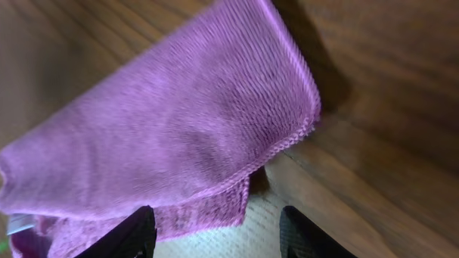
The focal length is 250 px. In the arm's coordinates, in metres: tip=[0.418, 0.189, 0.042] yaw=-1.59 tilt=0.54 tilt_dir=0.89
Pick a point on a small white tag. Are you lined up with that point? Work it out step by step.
Small white tag: at (21, 220)
Where the gripper would land: (248, 191)
Error right in the image ≈ -0.213 m
Error up in the image ≈ -0.057 m
Image right, in the arm's axes = (cos(yaw), sin(yaw)) = (cos(-1.59), sin(-1.59)) = (-0.019, -1.000)
Image up, in the arm's axes = (-sin(yaw), cos(yaw)) = (1.000, -0.019)
Move = error right × image right + error up × image up = -0.213 × (-0.019, -1.000) + (-0.057) × (1.000, -0.019) = (-0.053, 0.214) m
Goal = tip + move = (0.418, 0.189) + (-0.053, 0.214) = (0.365, 0.403) m
Distance to move = √((-0.053)² + 0.214²) = 0.220 m
Lined up (within 0.02 m)? 0.220 ≥ 0.02, so no
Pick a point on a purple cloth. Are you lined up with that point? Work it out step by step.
Purple cloth: at (159, 142)
Where the gripper would land: (248, 191)
Error right in the image ≈ -0.058 m
Error up in the image ≈ 0.023 m
Image right, in the arm's axes = (cos(yaw), sin(yaw)) = (cos(-1.59), sin(-1.59)) = (-0.019, -1.000)
Image up, in the arm's axes = (-sin(yaw), cos(yaw)) = (1.000, -0.019)
Move = error right × image right + error up × image up = -0.058 × (-0.019, -1.000) + 0.023 × (1.000, -0.019) = (0.024, 0.058) m
Goal = tip + move = (0.418, 0.189) + (0.024, 0.058) = (0.442, 0.247) m
Distance to move = √(0.024² + 0.058²) = 0.063 m
Lined up (within 0.02 m)? 0.063 ≥ 0.02, so no
